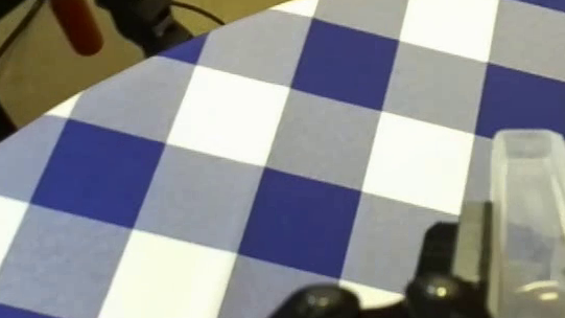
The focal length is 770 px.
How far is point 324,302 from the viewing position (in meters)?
0.118

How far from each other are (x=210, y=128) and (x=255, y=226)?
0.050 m

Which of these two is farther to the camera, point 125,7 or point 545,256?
point 125,7

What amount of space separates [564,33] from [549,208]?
236 mm

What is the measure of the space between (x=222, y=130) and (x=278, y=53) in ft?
0.151

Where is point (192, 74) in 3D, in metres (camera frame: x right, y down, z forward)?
(-0.039, -0.038, 0.355)

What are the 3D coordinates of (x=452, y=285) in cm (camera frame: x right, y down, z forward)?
(2.8, 2.1, 12.4)

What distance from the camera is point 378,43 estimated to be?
36.4 centimetres

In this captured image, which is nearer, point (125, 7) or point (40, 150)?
point (40, 150)

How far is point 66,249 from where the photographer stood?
0.324 metres

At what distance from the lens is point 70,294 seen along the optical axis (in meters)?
0.317

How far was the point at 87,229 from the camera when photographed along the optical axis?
327 mm

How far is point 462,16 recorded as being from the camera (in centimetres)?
37.0

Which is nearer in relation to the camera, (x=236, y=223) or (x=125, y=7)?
(x=236, y=223)

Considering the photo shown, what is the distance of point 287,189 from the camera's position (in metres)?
0.335

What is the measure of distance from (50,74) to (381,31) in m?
0.883

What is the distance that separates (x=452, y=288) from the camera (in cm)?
12.3
